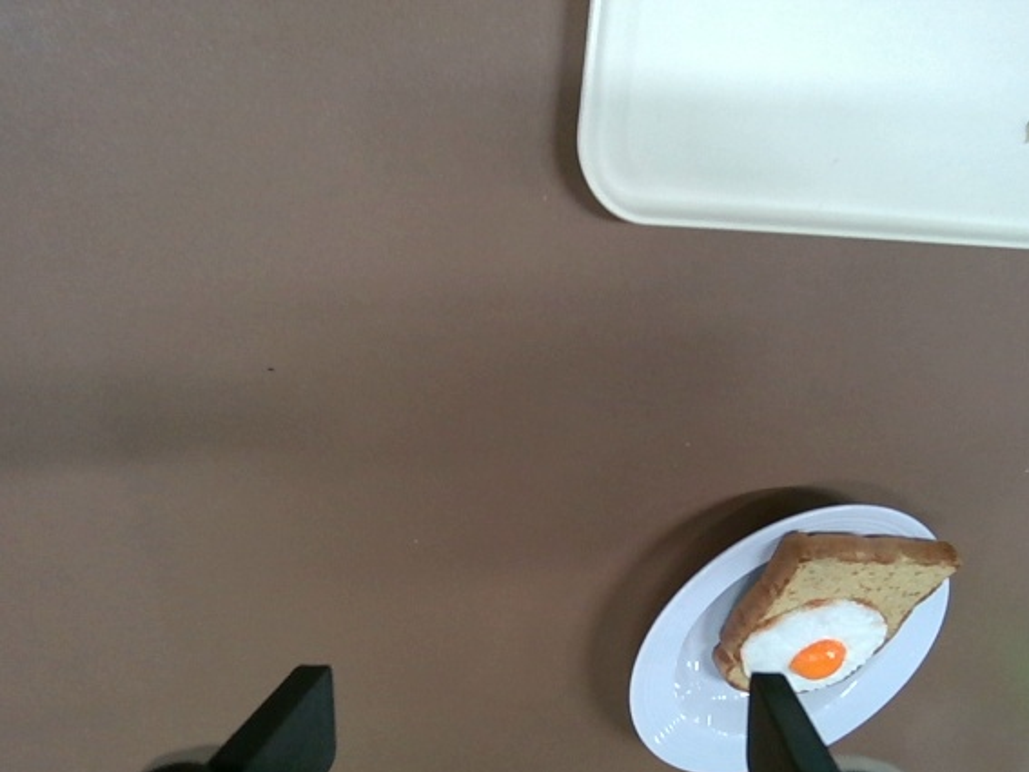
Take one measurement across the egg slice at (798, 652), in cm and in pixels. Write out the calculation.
Actual size ≈ 8.8 cm
Edges: (747, 673), (882, 619)
Size in the image = √((882 - 747)² + (673 - 619)²) = 145 px
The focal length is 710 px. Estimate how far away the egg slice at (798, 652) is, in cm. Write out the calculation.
Depth = focal length · actual size / size in the image = 710 · 8.8 / 145 = 43.1 cm
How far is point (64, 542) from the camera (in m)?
0.310
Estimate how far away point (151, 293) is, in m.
0.274
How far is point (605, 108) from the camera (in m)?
0.285
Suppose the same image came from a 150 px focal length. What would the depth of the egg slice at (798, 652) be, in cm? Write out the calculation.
Depth = focal length · actual size / size in the image = 150 · 8.8 / 145 = 9.1 cm
